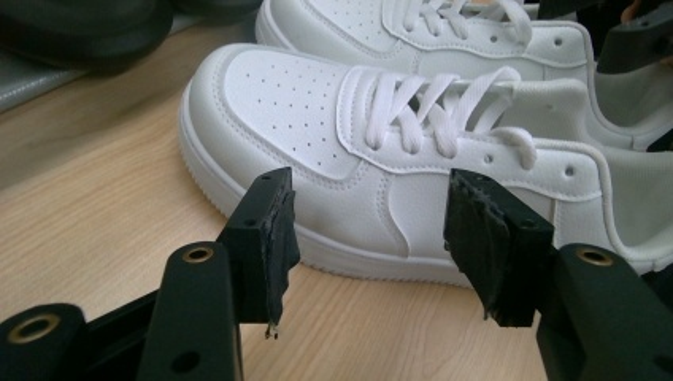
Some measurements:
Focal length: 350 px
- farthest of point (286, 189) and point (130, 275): Point (130, 275).
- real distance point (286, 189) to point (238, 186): 7 centimeters.
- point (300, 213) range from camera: 15 centimeters.
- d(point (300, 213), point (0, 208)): 13 centimeters.
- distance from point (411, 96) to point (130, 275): 15 centimeters.
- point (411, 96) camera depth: 16 centimeters.
